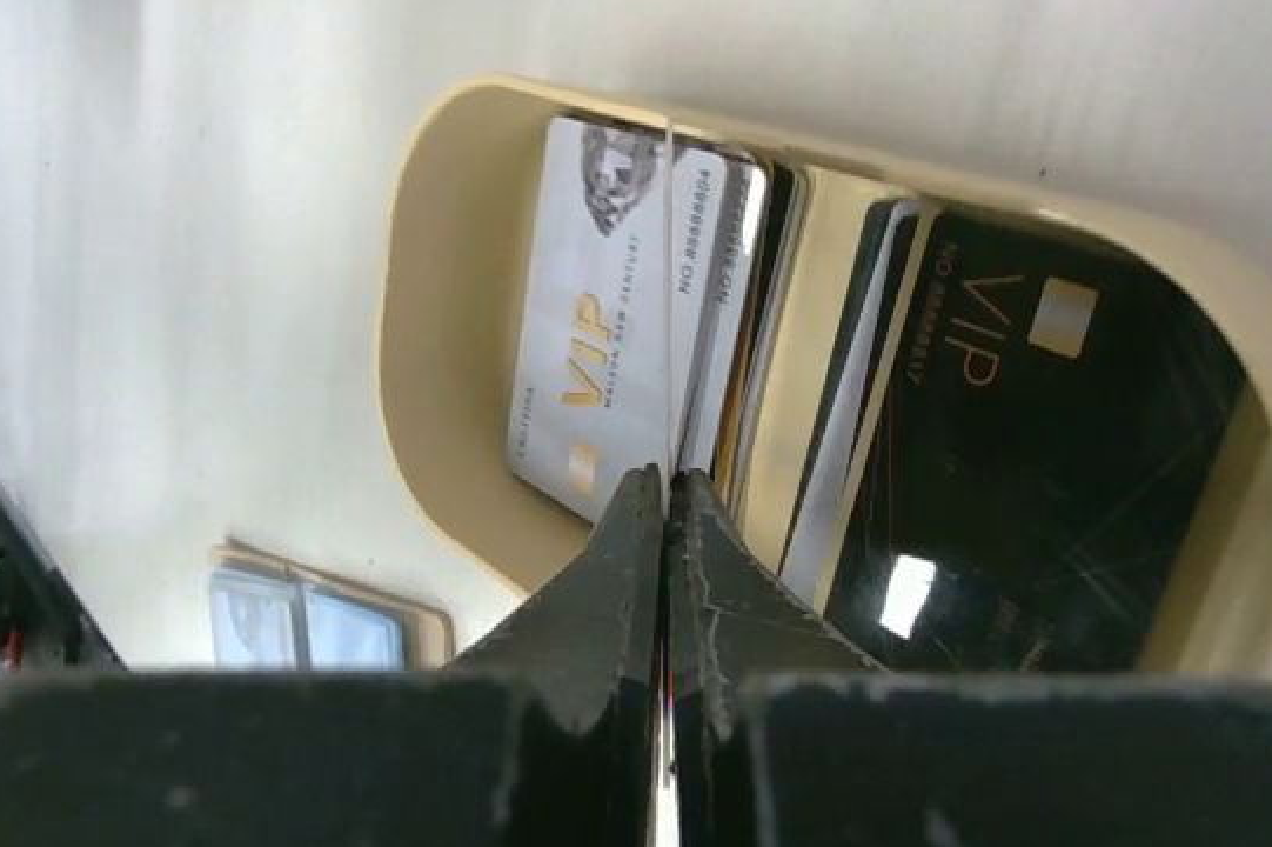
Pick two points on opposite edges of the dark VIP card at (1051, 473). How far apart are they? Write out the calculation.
Real span: about 5.4 cm
Opposite edges: (873, 421), (1194, 515)
Span in pixels = sqrt((1194 - 873)^2 + (515 - 421)^2) = 334 px
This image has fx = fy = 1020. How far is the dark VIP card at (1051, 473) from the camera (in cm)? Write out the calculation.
Distance from the camera = focal length * real span / span in pixels = 1020 * 5.4 / 334 = 16.5 cm
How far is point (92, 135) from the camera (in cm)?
47.3
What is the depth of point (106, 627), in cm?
52.2
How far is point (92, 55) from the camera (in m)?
0.46
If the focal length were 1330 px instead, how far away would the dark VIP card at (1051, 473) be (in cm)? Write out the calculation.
Distance from the camera = focal length * real span / span in pixels = 1330 * 5.4 / 334 = 21.5 cm
